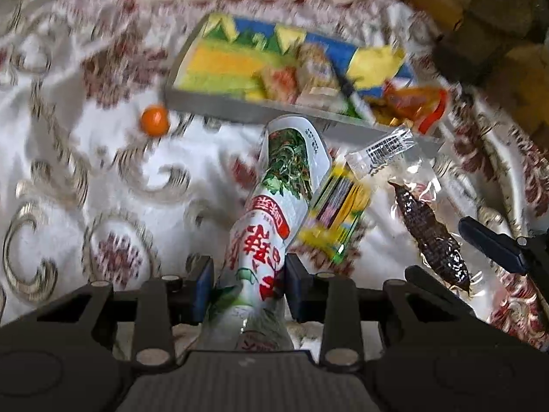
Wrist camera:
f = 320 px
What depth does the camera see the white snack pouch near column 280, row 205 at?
0.146 metres from the camera.

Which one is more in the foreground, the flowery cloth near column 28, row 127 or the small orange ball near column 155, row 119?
The nearer one is the flowery cloth.

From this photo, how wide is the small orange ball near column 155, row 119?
About 0.033 metres, judging by the image.

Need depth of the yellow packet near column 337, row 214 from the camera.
0.301 metres or so.

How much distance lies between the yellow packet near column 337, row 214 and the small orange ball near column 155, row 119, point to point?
My estimate is 0.208 metres.

